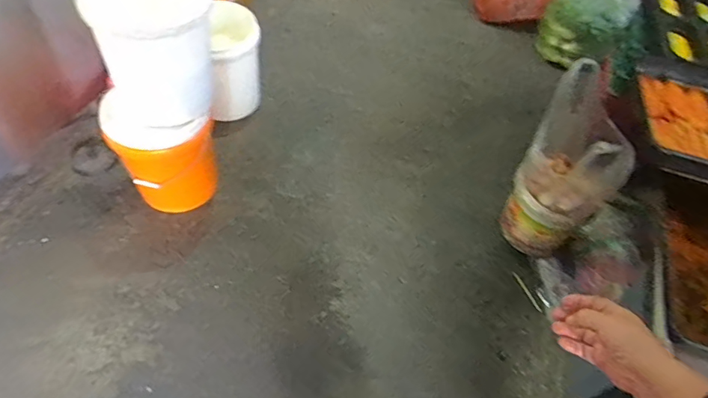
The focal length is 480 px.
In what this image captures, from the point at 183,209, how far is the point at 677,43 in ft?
5.05

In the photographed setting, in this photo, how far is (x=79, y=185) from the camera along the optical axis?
1709 mm

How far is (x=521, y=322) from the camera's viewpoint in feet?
5.07

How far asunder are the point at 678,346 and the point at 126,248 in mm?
1500

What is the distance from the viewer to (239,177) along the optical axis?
5.678 ft

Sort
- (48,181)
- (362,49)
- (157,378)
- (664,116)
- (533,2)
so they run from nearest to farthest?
(664,116) → (157,378) → (48,181) → (362,49) → (533,2)

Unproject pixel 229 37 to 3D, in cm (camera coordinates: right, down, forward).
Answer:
(-48.3, -62.5, 184.8)

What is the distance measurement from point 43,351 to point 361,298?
3.025 ft

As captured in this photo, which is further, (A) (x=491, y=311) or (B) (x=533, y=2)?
(B) (x=533, y=2)

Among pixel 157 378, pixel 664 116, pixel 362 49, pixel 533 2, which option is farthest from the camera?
pixel 533 2

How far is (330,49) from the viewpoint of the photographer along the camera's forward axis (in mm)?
2139

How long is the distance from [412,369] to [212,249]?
2.412 ft

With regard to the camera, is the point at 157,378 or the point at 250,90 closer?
the point at 157,378

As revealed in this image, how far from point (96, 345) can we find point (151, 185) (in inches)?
19.59

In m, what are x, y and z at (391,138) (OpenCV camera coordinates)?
(0.172, -0.277, 2.169)

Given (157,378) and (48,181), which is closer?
(157,378)

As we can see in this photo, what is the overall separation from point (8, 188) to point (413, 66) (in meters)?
1.70

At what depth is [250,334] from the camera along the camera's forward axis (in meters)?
1.46

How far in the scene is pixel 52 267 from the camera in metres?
1.50

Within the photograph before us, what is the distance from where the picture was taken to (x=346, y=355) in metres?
1.44

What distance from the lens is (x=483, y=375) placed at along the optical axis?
1.43 m

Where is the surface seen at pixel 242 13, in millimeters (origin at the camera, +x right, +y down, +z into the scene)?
(-423, -703, 1803)

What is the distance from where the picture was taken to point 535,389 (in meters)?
1.40
